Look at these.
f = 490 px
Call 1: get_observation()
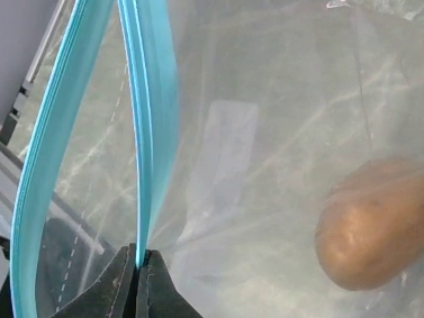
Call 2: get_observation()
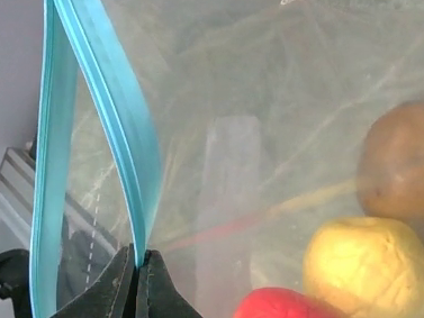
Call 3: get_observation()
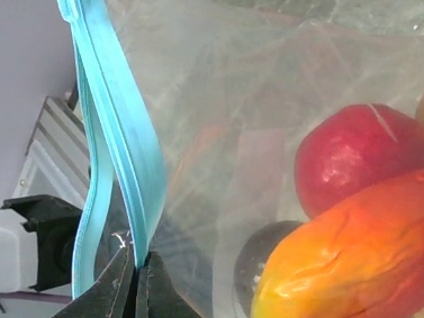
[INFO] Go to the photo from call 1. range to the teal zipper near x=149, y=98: 4.8 inches
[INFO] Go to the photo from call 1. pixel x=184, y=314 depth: 3.6 inches
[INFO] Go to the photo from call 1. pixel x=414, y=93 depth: 14.1 inches
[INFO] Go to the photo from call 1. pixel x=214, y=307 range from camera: 16.2 inches
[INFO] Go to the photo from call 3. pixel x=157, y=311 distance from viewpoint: 3.6 inches
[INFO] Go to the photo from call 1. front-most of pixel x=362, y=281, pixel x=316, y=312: pixel x=362, y=281
